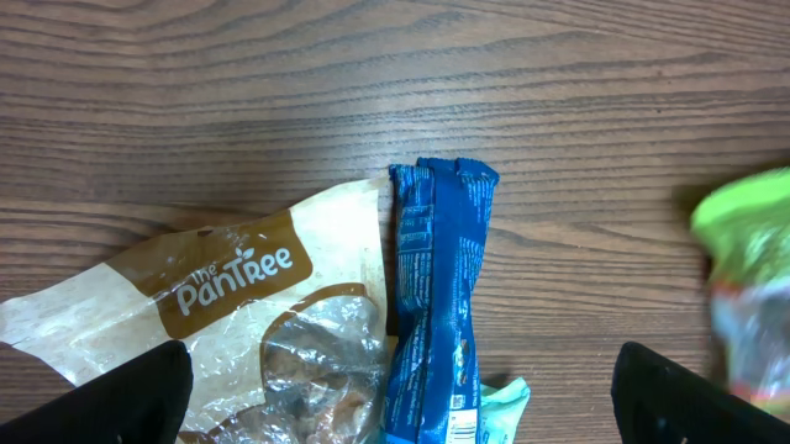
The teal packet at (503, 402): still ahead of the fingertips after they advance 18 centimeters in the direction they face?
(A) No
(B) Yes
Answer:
(A) No
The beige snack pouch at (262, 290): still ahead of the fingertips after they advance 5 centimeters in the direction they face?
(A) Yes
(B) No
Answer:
(A) Yes
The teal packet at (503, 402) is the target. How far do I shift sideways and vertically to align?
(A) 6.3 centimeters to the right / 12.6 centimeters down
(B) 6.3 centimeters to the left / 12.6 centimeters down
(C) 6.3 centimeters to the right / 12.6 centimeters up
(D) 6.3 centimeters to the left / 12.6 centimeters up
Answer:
(A) 6.3 centimeters to the right / 12.6 centimeters down
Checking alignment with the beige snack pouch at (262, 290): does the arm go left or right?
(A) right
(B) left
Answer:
(B) left
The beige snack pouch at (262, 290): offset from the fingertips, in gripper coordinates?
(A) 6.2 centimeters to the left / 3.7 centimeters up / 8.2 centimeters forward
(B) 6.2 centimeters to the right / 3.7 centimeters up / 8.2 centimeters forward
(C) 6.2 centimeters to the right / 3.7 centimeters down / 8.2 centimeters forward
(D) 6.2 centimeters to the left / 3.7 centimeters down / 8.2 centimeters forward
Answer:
(D) 6.2 centimeters to the left / 3.7 centimeters down / 8.2 centimeters forward
